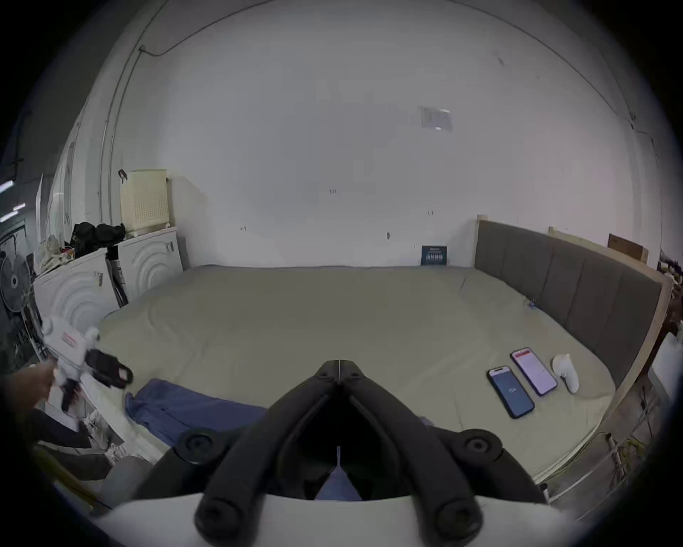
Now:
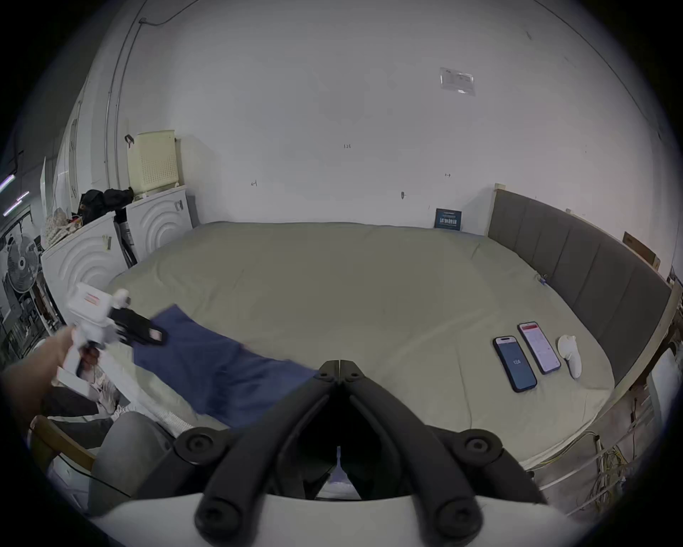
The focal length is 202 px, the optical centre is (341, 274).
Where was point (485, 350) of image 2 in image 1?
[480, 384]
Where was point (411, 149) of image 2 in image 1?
[395, 190]
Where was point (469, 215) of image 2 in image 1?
[454, 249]
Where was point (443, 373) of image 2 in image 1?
[439, 412]
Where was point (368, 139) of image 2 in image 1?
[353, 182]
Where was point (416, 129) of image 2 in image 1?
[398, 169]
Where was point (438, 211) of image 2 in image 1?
[423, 248]
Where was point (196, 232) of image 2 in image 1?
[186, 276]
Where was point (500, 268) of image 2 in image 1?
[489, 299]
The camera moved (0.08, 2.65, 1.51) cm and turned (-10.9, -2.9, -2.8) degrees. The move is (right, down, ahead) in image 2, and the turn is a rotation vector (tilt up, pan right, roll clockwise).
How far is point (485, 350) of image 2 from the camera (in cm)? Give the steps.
Match in image 1: (480, 384)
Lens distortion: too large to triangulate
Depth by eye ~ 35.4 cm
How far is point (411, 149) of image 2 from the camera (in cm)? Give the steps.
Match in image 1: (395, 190)
Lens distortion: too large to triangulate
Depth by eye ~ 98.2 cm
